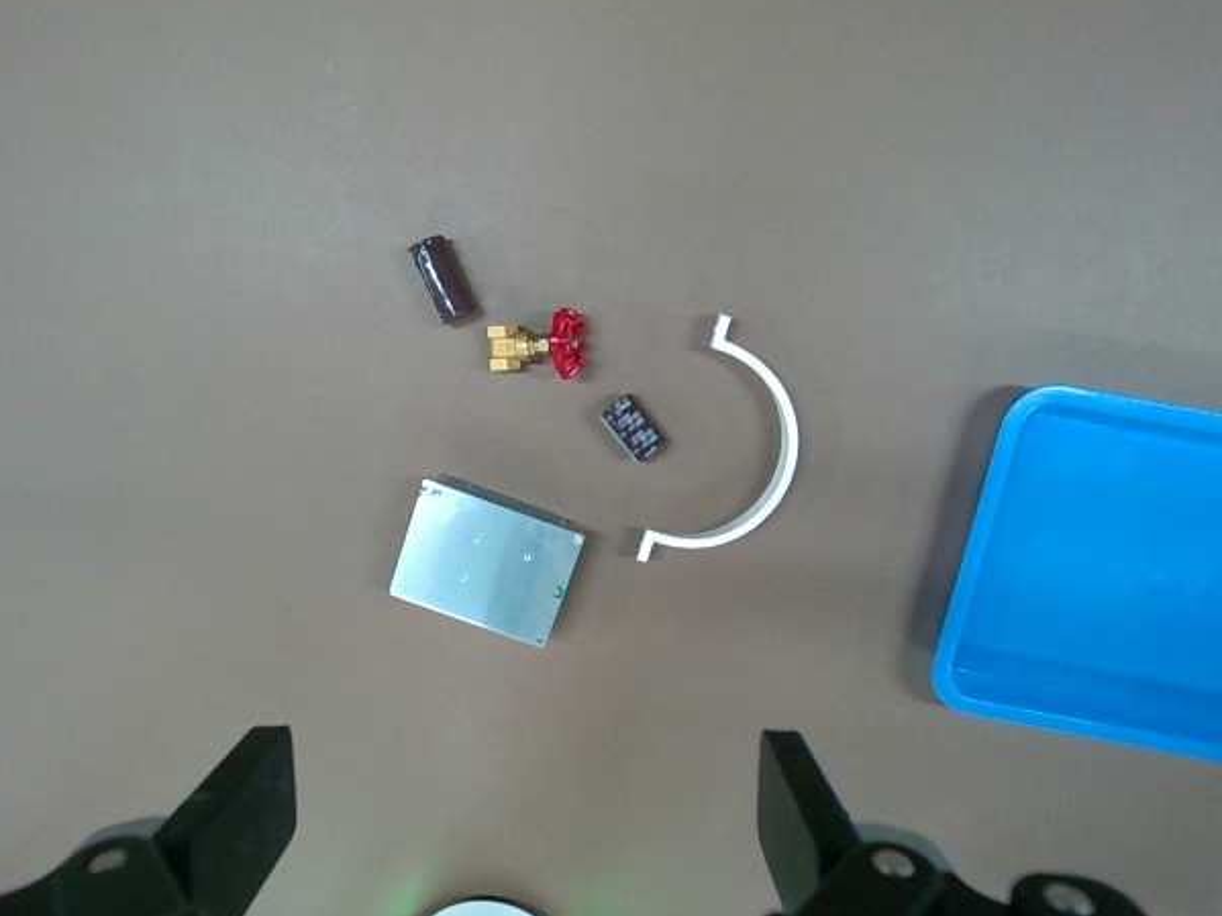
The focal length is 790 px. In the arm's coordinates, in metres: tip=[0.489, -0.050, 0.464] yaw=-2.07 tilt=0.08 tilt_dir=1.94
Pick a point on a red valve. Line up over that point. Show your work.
Red valve: pixel (566, 337)
Going straight down, the gripper lands at: (593, 464)
Offset right in the image ≈ -0.016 m
Offset up in the image ≈ 0.098 m
Image right, in the arm's axes = (cos(yaw), sin(yaw)) = (cos(-2.07), sin(-2.07)) = (-0.479, -0.878)
Image up, in the arm's axes = (-sin(yaw), cos(yaw)) = (0.878, -0.479)
Move = offset right × image right + offset up × image up = -0.016 × (-0.479, -0.878) + 0.098 × (0.878, -0.479) = (0.094, -0.033) m
Goal = tip + move = (0.489, -0.050) + (0.094, -0.033) = (0.583, -0.083) m
Distance to move = √(0.094² + (-0.033)²) = 0.100 m
Lined up already (within 0.02 m)? 0.100 ≥ 0.02, so no
